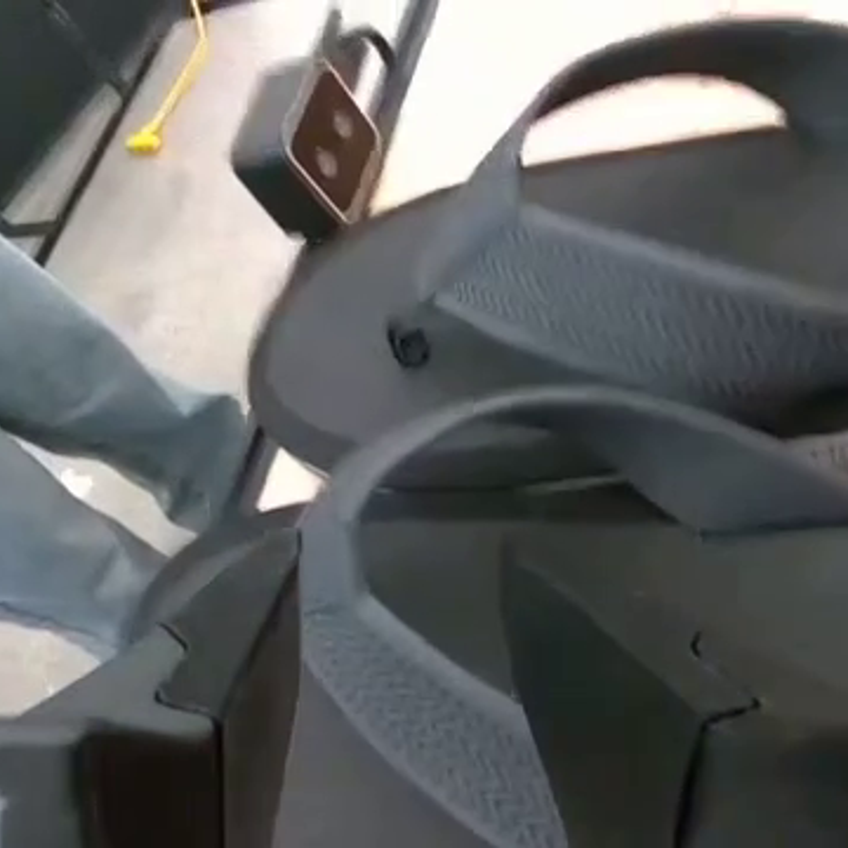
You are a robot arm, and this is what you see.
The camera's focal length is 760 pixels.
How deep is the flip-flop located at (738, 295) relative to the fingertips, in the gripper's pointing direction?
~5.1 centimeters

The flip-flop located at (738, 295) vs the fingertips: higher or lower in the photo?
higher

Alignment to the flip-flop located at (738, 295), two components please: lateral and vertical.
right 6.9 centimeters and up 2.8 centimeters

